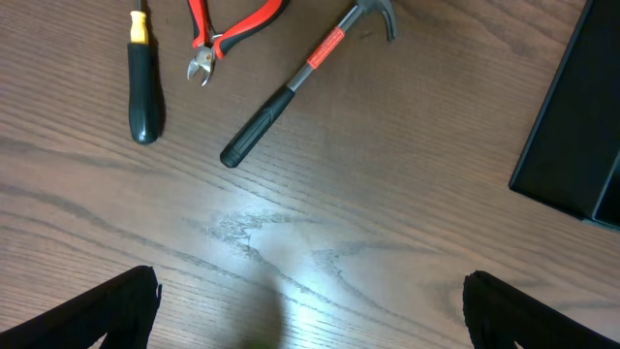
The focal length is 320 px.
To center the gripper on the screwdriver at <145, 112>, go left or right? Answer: Easy: left.
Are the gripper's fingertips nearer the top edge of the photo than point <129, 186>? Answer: No.
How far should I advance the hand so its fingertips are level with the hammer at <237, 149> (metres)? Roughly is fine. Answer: About 0.17 m.
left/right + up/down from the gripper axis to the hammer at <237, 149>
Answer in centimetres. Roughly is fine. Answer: Move 6 cm to the left and 2 cm down.
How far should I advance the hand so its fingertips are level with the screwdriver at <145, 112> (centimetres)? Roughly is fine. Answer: Close to 17 cm.
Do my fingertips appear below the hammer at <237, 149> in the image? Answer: Yes.
